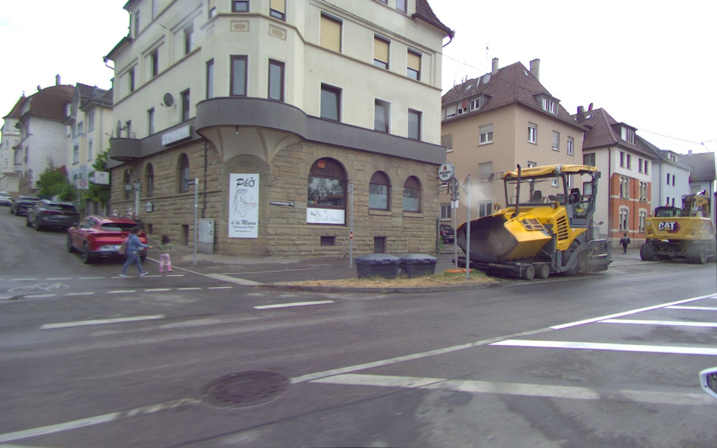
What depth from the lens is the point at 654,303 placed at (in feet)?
25.0

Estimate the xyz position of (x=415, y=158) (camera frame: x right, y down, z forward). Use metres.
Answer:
(2.95, -3.58, 20.19)

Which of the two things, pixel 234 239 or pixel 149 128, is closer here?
pixel 234 239

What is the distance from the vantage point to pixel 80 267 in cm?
1111

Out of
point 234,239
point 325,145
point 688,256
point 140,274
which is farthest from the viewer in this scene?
point 688,256

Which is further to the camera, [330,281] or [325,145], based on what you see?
[325,145]

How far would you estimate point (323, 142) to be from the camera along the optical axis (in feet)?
55.1

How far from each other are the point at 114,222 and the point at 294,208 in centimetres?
657

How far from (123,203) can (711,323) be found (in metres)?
27.4

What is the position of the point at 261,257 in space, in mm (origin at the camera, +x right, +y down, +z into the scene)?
(-3962, 1184, 14549)

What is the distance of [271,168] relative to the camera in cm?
1529

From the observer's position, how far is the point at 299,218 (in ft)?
52.8

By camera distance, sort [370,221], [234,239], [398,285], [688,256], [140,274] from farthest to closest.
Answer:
[688,256]
[370,221]
[234,239]
[140,274]
[398,285]

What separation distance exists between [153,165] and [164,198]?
92.8 inches

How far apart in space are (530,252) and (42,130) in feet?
211

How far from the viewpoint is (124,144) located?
68.4ft

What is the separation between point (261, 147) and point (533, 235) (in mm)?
10650

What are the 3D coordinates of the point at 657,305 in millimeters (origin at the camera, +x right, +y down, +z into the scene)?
(5945, 1514, 7384)

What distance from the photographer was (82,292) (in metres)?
7.34

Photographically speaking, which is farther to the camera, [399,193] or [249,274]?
[399,193]

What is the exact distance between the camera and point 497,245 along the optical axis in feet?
44.9

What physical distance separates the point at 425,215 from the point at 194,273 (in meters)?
13.1

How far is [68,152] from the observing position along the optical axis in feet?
170
